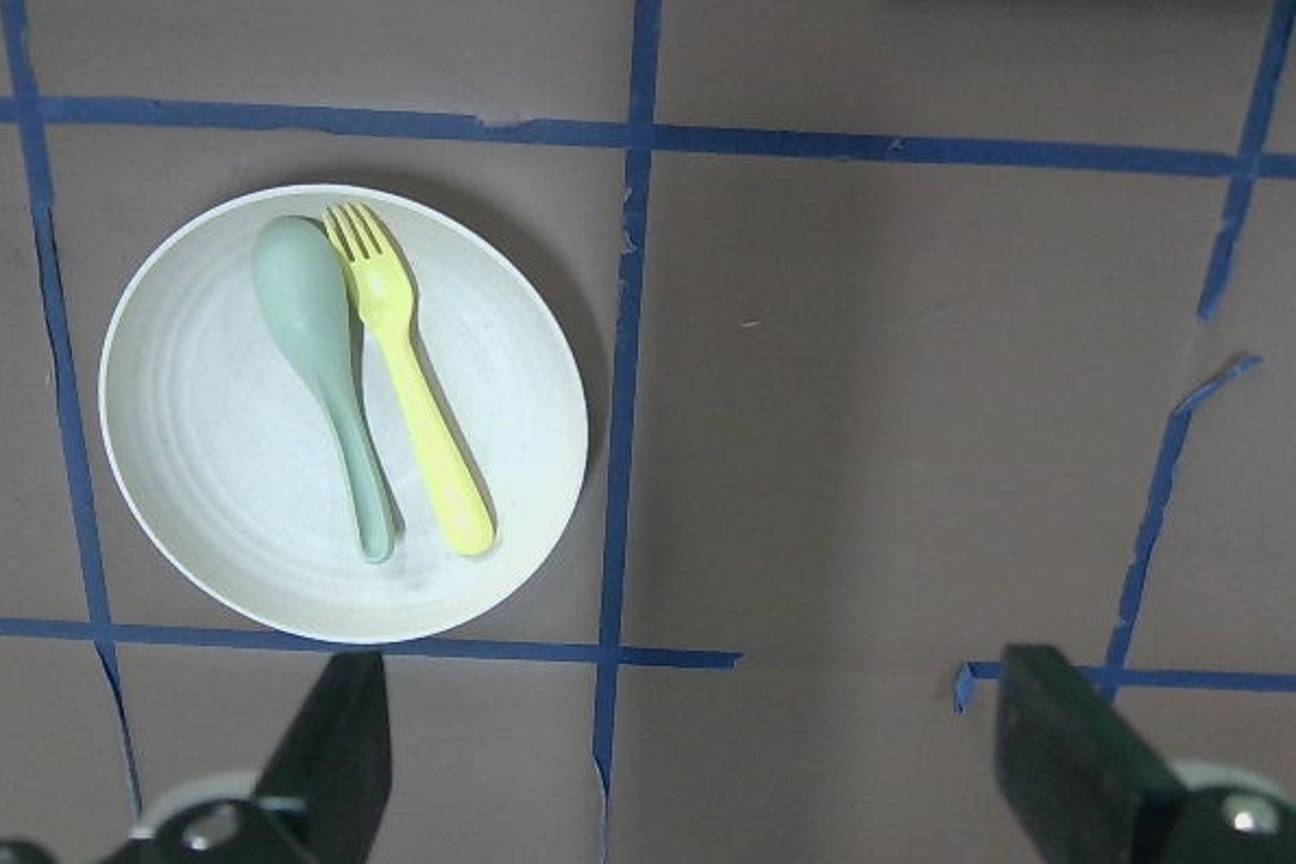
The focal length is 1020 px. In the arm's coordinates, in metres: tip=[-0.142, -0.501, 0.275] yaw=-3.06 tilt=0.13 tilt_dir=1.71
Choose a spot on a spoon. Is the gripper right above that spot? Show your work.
Spoon: at (301, 288)
Where the gripper would land: (652, 297)
Gap right in the image: about -0.139 m
Gap up in the image: about 0.011 m
Image right, in the arm's axes = (cos(yaw), sin(yaw)) = (cos(-3.06), sin(-3.06)) = (-0.997, -0.082)
Image up, in the arm's axes = (-sin(yaw), cos(yaw)) = (0.082, -0.997)
Move = gap right * image right + gap up * image up = -0.139 * (-0.997, -0.082) + 0.011 * (0.082, -0.997) = (0.139, 0.000) m
New position = tip + move = (-0.142, -0.501) + (0.139, 0.000) = (-0.003, -0.501) m
Distance to move = sqrt(0.139^2 + 0.000^2) = 0.139 m
Lined up (within 0.02 m)? 0.139 >= 0.02, so no
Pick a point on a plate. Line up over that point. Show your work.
Plate: at (218, 445)
Where the gripper would land: (652, 297)
Gap right in the image: about -0.191 m
Gap up in the image: about -0.061 m
Image right, in the arm's axes = (cos(yaw), sin(yaw)) = (cos(-3.06), sin(-3.06)) = (-0.997, -0.082)
Image up, in the arm's axes = (-sin(yaw), cos(yaw)) = (0.082, -0.997)
Move = gap right * image right + gap up * image up = -0.191 * (-0.997, -0.082) + (-0.061) * (0.082, -0.997) = (0.185, 0.076) m
New position = tip + move = (-0.142, -0.501) + (0.185, 0.076) = (0.043, -0.425) m
Distance to move = sqrt(0.185^2 + 0.076^2) = 0.200 m
Lined up before moving (within 0.02 m)? 0.200 >= 0.02, so no
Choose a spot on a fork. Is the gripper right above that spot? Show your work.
Fork: at (384, 292)
Where the gripper would land: (652, 297)
Gap right in the image: about -0.109 m
Gap up in the image: about 0.007 m
Image right, in the arm's axes = (cos(yaw), sin(yaw)) = (cos(-3.06), sin(-3.06)) = (-0.997, -0.082)
Image up, in the arm's axes = (-sin(yaw), cos(yaw)) = (0.082, -0.997)
Move = gap right * image right + gap up * image up = -0.109 * (-0.997, -0.082) + 0.007 * (0.082, -0.997) = (0.109, 0.002) m
New position = tip + move = (-0.142, -0.501) + (0.109, 0.002) = (-0.033, -0.499) m
Distance to move = sqrt(0.109^2 + 0.002^2) = 0.109 m
Lined up (within 0.02 m)? 0.109 >= 0.02, so no
